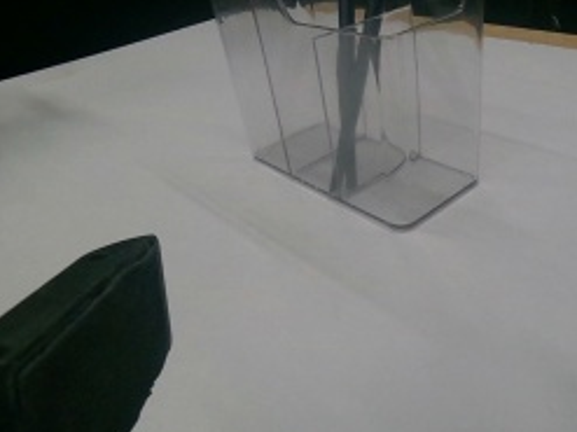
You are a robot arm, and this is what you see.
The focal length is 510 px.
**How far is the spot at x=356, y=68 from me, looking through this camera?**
19.3 cm

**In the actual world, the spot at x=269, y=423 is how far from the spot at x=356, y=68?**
12.9 cm

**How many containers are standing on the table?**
Just one.

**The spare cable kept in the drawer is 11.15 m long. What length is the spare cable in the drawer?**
The spare cable is 11.15 m long.

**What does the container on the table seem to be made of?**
It seems to be made of clear plastic.

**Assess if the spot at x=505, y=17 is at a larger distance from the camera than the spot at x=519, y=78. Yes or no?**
Yes

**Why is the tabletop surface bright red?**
The surface isn't red; it looks white or pale grey.

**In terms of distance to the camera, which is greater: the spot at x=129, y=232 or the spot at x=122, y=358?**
The spot at x=129, y=232

